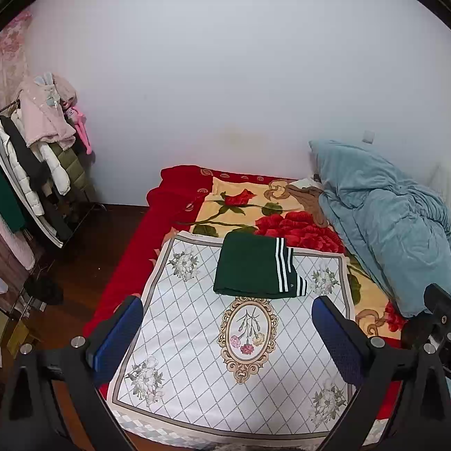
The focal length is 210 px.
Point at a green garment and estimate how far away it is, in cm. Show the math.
Pixel: (254, 266)
Opposite edges: (218, 261), (295, 272)
Span in pixels = √((295 − 218)² + (272 − 261)²) = 78 px
Actual span ≈ 28.6 cm
Depth = focal length × actual span / span in pixels = 210 × 28.6 / 78 = 77.0 cm
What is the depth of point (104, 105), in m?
1.051
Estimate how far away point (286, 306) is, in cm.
68.9
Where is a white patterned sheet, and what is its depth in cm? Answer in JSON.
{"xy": [175, 390], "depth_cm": 48.2}
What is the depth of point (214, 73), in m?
0.863
